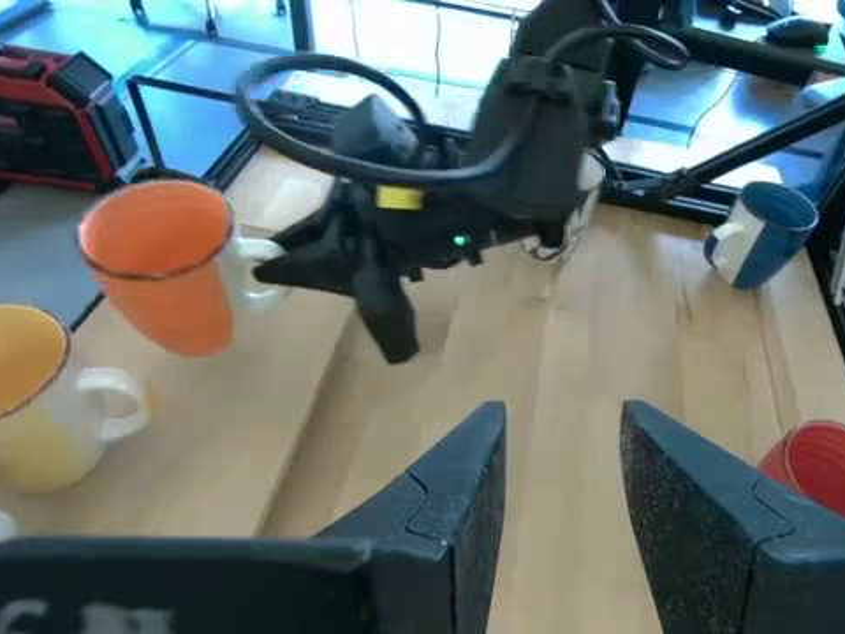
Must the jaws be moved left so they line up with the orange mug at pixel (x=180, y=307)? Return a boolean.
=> true
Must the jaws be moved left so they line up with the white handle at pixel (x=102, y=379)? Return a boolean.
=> true
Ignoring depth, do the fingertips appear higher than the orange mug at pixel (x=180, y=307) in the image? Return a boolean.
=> false
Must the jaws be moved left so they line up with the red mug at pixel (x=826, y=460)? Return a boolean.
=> false
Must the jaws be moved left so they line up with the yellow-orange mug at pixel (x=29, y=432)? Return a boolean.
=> true
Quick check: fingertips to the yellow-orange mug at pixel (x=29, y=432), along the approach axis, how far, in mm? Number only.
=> 168
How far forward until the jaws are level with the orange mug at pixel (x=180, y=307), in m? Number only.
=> 0.233
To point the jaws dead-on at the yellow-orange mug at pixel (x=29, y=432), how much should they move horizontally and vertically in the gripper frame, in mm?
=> left 270, down 104
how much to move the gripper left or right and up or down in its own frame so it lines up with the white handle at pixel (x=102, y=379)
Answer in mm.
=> left 247, down 88
